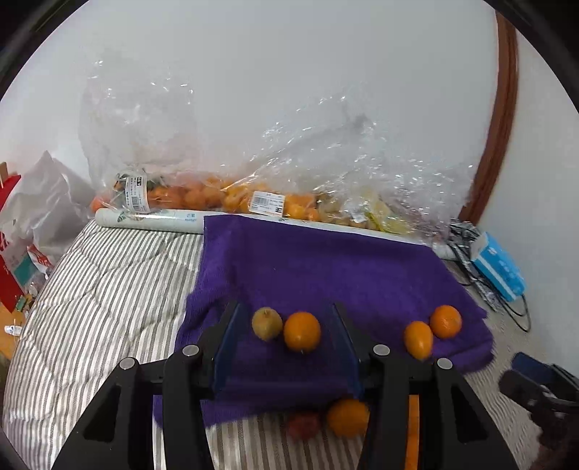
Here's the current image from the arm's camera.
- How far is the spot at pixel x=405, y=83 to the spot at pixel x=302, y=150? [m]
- Somewhere around 0.30 meters.
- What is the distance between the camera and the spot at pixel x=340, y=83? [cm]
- 32 centimeters from the camera.
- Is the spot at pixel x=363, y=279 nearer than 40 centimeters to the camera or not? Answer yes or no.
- yes
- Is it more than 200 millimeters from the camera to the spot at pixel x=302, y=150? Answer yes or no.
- yes
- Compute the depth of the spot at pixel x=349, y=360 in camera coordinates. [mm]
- It's 78 millimeters away.
